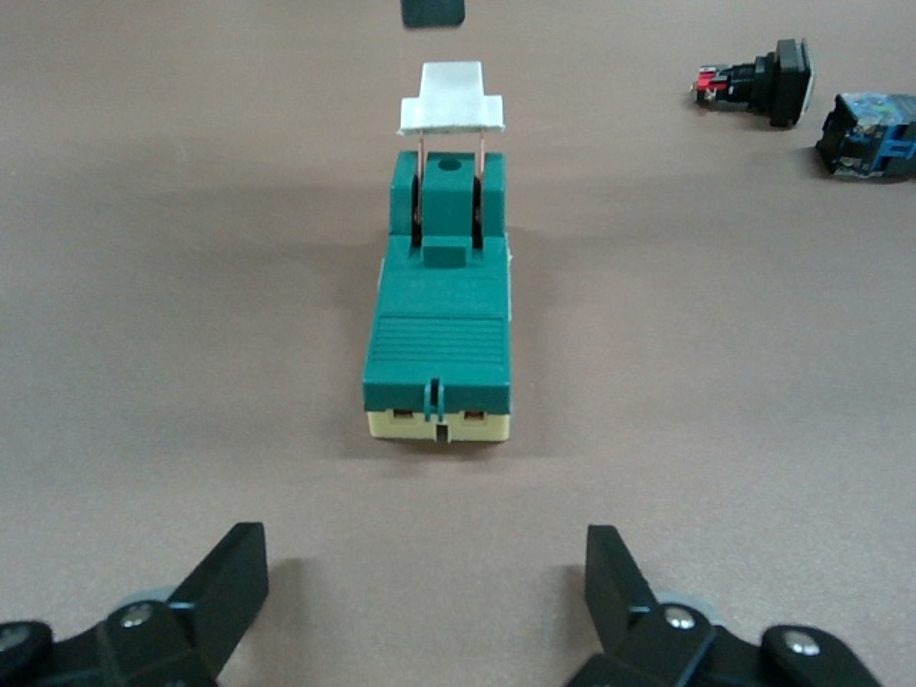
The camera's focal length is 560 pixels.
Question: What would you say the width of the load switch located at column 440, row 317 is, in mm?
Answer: It measures about 44mm.

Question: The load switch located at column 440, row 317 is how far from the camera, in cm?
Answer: I'd say 17.5cm.

